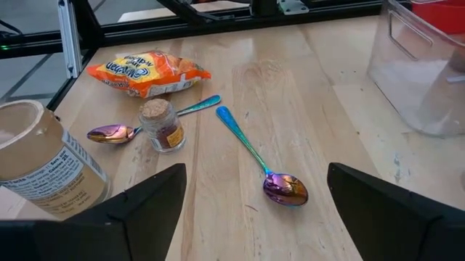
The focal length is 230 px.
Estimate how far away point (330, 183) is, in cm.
10.4
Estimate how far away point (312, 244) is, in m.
0.196
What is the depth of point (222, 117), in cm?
30.8
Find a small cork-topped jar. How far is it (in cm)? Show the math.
Pixel: (161, 125)
Opposite edges: (149, 101), (174, 149)
Span in pixels = √((174 - 149)² + (149 - 101)²) = 54 px
Real span ≈ 6.2 cm
Distance from the camera = focal length · real span / span in pixels = 230 · 6.2 / 54 = 26.4 cm
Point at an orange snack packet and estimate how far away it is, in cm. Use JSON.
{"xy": [149, 72], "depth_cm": 30.4}
